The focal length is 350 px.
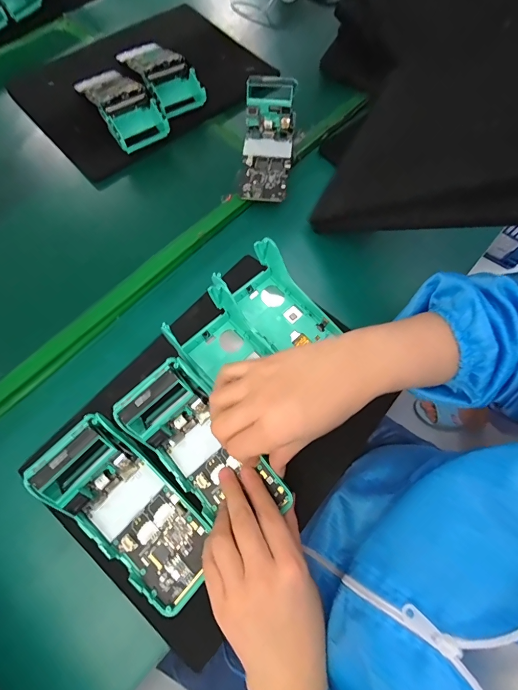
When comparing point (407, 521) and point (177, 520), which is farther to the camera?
point (177, 520)

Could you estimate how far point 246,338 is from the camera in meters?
0.402

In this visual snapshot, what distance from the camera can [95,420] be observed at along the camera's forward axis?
311 millimetres

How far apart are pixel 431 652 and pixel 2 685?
35.6 cm

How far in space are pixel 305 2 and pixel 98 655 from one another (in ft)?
3.517

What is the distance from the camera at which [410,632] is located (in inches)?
8.31

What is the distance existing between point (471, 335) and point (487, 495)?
4.77 inches

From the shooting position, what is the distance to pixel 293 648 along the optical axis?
26.2cm

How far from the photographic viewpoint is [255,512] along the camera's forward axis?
302 millimetres

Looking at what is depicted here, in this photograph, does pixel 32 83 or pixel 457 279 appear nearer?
pixel 457 279

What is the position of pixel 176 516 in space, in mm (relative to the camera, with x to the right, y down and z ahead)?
(-76, 159, 327)

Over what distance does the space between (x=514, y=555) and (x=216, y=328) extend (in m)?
0.314

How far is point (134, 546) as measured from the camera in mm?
317

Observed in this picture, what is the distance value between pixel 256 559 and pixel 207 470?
0.309 ft

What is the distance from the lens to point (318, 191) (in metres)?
0.474

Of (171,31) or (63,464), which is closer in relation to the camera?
(63,464)

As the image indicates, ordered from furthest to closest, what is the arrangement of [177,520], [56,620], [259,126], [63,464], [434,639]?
[259,126]
[56,620]
[177,520]
[63,464]
[434,639]

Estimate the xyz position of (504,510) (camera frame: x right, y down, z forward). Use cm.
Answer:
(15.7, 10.5, 22.5)

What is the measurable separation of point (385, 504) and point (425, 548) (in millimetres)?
116

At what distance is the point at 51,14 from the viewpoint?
603 mm

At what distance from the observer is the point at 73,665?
0.356 metres

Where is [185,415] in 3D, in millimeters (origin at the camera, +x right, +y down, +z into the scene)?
(-70, 68, 338)

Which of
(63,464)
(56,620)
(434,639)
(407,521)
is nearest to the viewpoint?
(434,639)
